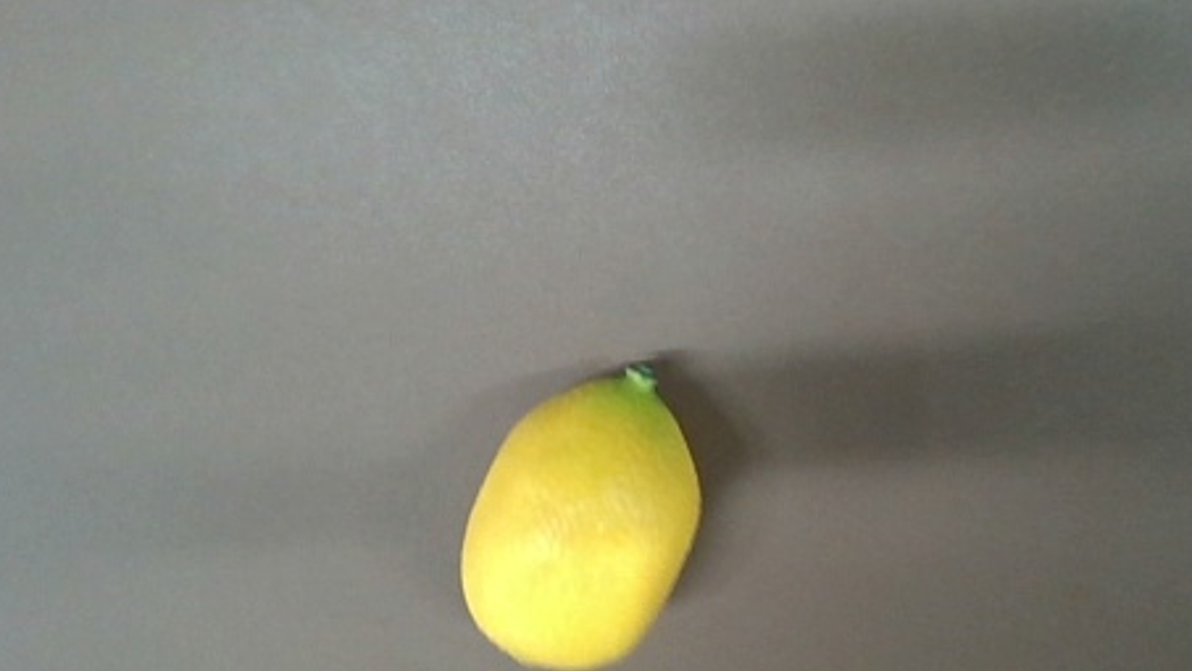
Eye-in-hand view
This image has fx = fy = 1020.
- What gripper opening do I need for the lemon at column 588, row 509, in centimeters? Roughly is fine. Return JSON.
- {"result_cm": 6}
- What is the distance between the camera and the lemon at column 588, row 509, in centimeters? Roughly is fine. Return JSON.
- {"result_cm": 28}
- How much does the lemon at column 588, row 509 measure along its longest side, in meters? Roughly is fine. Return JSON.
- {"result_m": 0.09}
